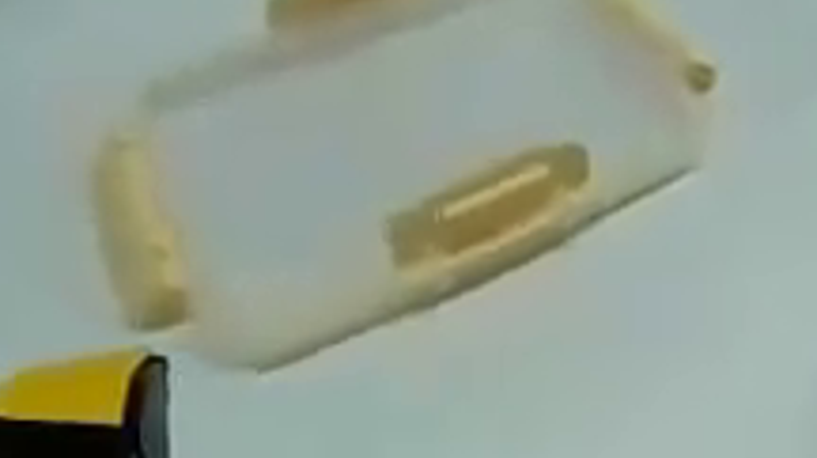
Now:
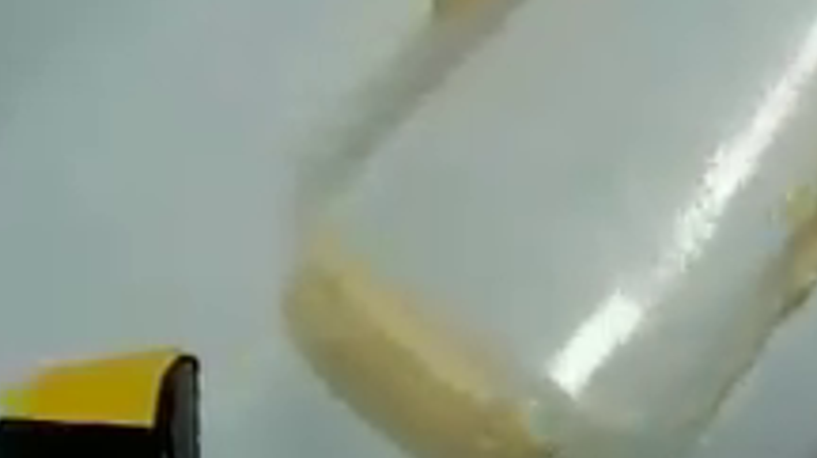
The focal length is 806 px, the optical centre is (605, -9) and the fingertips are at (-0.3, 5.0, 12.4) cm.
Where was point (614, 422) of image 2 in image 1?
[247, 328]
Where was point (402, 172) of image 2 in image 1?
[212, 122]
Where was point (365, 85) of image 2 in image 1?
[218, 59]
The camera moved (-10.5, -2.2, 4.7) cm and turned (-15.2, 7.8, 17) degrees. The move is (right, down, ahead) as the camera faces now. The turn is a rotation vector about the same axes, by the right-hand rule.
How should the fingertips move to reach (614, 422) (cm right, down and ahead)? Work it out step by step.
Same point in image 1: (247, 328)
Lens distortion: too large to triangulate
Depth ≈ 15.4 cm
Right of the camera ≈ 0.2 cm
Down from the camera ≈ 9.2 cm
From the fingertips = (right, down, depth) − fingertips = (0.2, 9.2, 15.4) − (-0.3, 5.0, 12.4) = (0.5, 4.2, 3.0) cm
Between the fingers? no
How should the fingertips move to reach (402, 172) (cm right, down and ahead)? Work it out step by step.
Same point in image 1: (212, 122)
Lens distortion: too large to triangulate
Depth ≈ 18.6 cm
Right of the camera ≈ -4.9 cm
Down from the camera ≈ 4.3 cm
From the fingertips = (right, down, depth) − fingertips = (-4.9, 4.3, 18.6) − (-0.3, 5.0, 12.4) = (-4.6, -0.7, 6.2) cm
Between the fingers? no
